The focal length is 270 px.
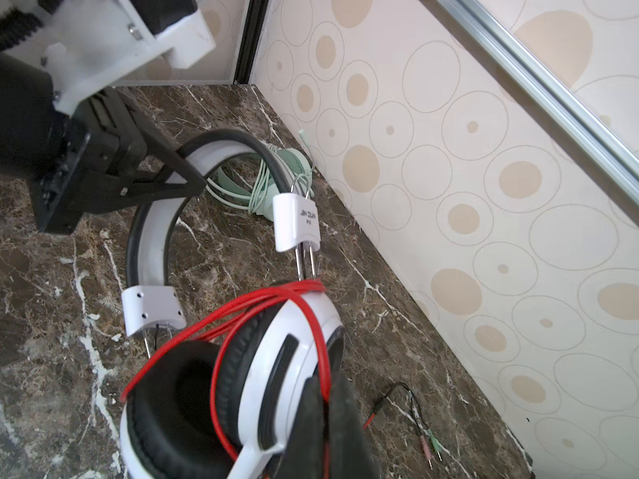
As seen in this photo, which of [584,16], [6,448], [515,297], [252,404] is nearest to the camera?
[252,404]

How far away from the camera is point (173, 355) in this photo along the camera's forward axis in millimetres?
186

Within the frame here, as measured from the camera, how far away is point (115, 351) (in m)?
0.357

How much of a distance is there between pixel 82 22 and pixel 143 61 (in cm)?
2.6

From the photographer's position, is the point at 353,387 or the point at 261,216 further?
the point at 261,216

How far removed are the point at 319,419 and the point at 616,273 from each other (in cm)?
54.2

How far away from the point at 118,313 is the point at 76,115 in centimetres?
32.1

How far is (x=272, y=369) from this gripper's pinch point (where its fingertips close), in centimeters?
5.6

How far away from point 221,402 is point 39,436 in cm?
30.6

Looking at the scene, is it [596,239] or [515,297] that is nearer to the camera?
[596,239]

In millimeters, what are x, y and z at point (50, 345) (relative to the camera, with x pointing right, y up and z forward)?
(-322, -119, 333)

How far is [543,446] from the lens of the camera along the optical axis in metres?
0.557

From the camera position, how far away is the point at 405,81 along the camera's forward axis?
501mm

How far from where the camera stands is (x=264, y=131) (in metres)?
0.688

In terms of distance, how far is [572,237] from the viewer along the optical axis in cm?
40.9

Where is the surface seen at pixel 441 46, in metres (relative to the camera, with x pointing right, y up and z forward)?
(0.204, 0.303, 0.440)

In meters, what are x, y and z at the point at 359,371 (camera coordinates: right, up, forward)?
(0.075, -0.227, 0.496)

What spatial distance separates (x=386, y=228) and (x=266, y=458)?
54.3 centimetres

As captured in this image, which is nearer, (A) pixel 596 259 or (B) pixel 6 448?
(B) pixel 6 448

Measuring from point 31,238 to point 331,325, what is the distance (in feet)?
1.475

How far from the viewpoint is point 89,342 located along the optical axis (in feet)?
1.147

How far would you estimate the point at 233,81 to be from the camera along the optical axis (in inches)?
31.29

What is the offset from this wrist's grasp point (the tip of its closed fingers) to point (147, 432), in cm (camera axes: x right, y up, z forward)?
(-9.5, -4.9, 5.4)

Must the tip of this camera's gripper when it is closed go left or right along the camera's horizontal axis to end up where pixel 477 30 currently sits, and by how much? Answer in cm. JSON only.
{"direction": "right", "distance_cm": 22.4}

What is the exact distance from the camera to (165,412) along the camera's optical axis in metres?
0.156

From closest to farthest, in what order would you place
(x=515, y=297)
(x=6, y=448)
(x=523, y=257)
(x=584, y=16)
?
(x=6, y=448)
(x=584, y=16)
(x=523, y=257)
(x=515, y=297)

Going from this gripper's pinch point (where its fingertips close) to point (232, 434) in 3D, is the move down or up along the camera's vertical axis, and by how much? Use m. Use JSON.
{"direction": "down", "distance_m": 0.052}
